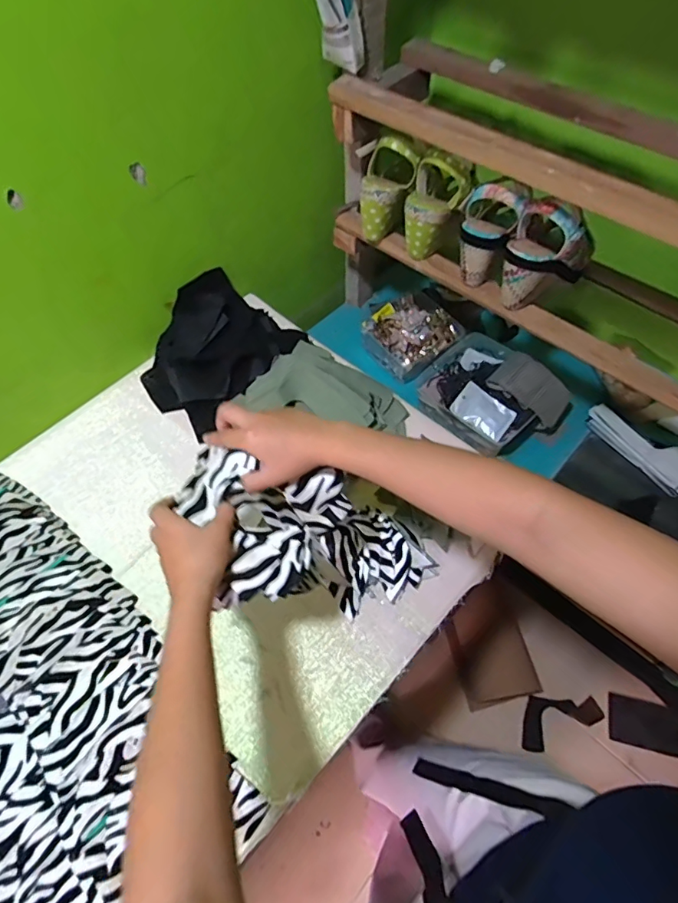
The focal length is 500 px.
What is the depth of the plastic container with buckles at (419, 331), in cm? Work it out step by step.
Edge pixels: (376, 359), (439, 304)
Real span: about 16.4 cm
Span in pixels = sqrt((439 - 376)^2 + (359 - 304)^2) = 84 px
Depth = focal length * real span / span in pixels = 500 * 16.4 / 84 = 97.6 cm
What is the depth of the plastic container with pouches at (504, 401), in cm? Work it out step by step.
Edge pixels: (442, 355), (552, 432)
Real span: about 24.0 cm
Span in pixels = sqrt((552 - 442)^2 + (432 - 355)^2) = 134 px
Depth = focal length * real span / span in pixels = 500 * 24.0 / 134 = 89.6 cm
